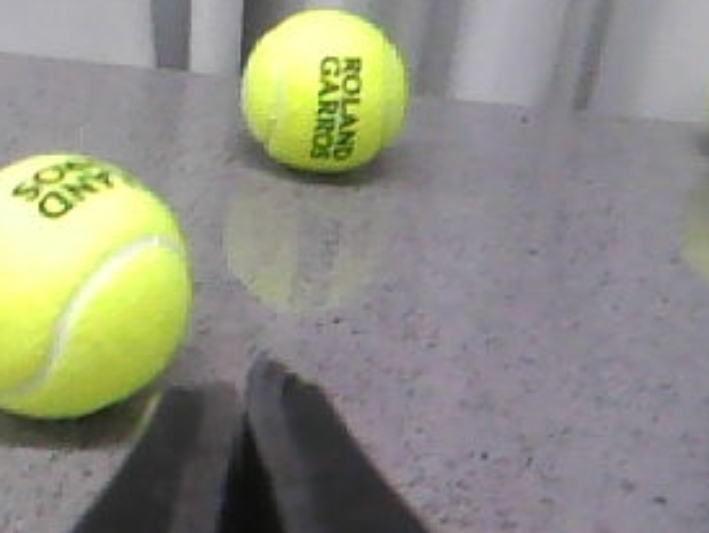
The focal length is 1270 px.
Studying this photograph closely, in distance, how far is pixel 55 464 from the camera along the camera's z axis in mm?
320

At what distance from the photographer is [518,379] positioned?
0.397 metres

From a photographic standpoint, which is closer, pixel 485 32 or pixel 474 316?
pixel 474 316

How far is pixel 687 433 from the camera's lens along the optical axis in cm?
38.2

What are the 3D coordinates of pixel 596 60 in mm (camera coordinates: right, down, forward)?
(132, -113, 707)

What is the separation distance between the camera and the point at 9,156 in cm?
51.1

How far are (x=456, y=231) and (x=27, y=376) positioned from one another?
23.2 cm

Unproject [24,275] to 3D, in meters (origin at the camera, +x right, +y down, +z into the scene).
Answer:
(-0.079, 0.002, 0.300)

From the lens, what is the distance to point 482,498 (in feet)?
1.101

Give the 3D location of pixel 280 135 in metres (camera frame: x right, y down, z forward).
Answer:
(-0.030, -0.053, 0.512)

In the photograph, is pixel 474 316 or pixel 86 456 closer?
pixel 86 456

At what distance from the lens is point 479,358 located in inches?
15.96

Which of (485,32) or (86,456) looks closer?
(86,456)

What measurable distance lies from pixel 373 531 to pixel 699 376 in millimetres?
343

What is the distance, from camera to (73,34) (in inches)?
25.38

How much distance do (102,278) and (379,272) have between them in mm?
164

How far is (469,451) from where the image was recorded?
35.5 centimetres

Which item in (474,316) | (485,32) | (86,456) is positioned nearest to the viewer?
(86,456)

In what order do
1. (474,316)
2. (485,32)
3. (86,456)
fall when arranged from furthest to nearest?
(485,32) > (474,316) > (86,456)

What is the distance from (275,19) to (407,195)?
18.8 cm

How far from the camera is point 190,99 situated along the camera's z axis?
616mm

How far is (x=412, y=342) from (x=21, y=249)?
5.87 inches

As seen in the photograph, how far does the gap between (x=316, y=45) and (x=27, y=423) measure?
22.6 centimetres
